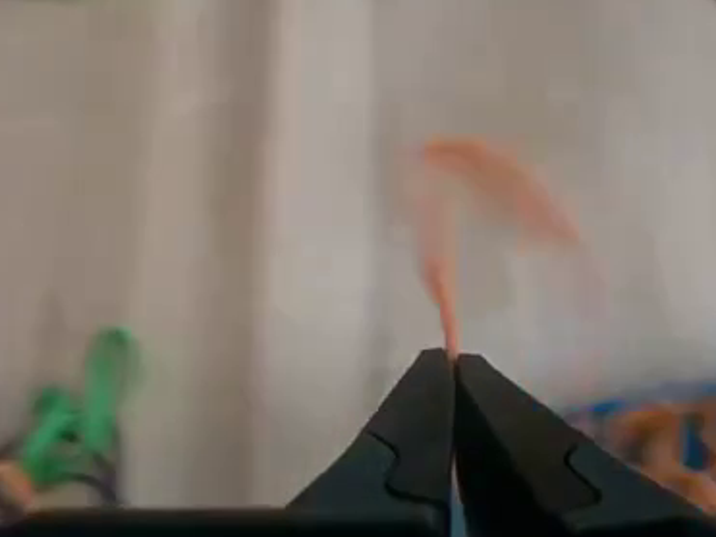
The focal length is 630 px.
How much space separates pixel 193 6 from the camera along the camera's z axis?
248 mm

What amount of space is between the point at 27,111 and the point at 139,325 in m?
0.089

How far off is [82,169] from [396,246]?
0.384 feet

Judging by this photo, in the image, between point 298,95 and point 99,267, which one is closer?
point 99,267

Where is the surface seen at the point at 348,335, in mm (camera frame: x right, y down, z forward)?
(-3, 24, 228)

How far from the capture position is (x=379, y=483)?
0.062m

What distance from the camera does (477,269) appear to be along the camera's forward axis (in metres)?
0.239

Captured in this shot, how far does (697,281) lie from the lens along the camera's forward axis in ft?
0.815

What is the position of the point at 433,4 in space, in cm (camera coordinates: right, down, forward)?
(3.2, -11.1, 26.1)

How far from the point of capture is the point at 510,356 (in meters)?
0.233

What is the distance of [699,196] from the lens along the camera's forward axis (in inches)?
10.11

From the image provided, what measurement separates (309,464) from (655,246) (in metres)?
0.161

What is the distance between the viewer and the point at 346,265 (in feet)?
0.766

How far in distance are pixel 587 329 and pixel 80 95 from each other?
0.690 ft

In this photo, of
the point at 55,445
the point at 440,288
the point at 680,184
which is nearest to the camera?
the point at 55,445

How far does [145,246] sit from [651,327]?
0.639 feet

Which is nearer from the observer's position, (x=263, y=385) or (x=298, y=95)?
(x=263, y=385)

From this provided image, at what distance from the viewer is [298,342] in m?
0.226

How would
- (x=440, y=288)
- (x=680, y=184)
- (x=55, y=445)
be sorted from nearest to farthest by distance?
1. (x=55, y=445)
2. (x=440, y=288)
3. (x=680, y=184)

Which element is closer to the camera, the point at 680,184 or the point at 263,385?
the point at 263,385

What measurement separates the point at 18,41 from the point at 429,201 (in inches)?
6.45

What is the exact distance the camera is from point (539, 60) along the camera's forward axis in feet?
0.857

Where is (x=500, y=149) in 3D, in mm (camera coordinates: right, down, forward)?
(58, -48, 251)
